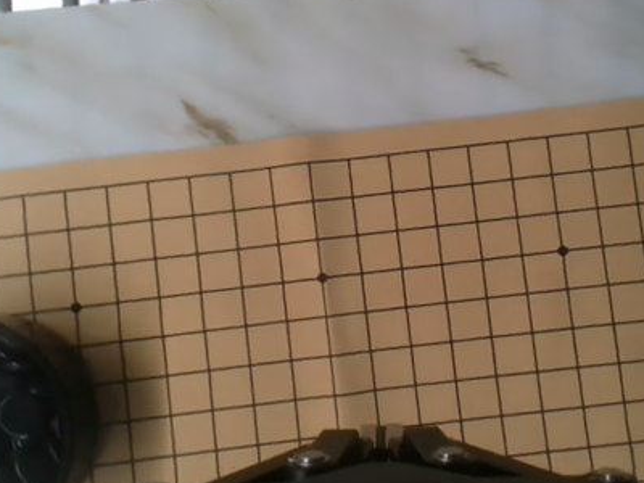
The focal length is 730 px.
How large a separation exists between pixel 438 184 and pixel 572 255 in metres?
0.089

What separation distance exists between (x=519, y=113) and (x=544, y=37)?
48 mm

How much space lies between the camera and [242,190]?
1.419 ft

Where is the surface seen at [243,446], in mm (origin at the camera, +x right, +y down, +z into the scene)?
(-44, 117, 424)

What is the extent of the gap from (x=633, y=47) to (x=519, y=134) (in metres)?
0.087

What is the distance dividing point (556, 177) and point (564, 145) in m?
0.020

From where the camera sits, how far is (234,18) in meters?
0.439

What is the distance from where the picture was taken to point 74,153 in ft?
1.453

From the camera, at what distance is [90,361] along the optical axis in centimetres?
43.3

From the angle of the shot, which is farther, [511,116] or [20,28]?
[20,28]

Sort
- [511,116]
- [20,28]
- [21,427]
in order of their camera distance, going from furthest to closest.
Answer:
1. [20,28]
2. [511,116]
3. [21,427]

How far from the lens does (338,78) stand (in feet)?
1.418

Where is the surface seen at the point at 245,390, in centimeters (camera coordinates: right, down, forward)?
(-4.4, 8.6, 42.5)

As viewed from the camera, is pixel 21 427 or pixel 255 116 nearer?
pixel 21 427

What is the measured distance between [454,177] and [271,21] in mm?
143

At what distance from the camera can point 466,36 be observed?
1.402ft

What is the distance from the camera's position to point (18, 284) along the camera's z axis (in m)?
0.440

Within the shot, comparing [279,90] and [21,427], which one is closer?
[21,427]

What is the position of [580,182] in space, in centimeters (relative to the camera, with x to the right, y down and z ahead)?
(15.2, -3.5, 41.6)

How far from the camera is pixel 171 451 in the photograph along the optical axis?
42.7cm

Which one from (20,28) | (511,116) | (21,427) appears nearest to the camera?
(21,427)

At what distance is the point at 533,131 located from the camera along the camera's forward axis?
1.379 ft

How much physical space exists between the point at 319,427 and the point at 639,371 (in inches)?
7.41
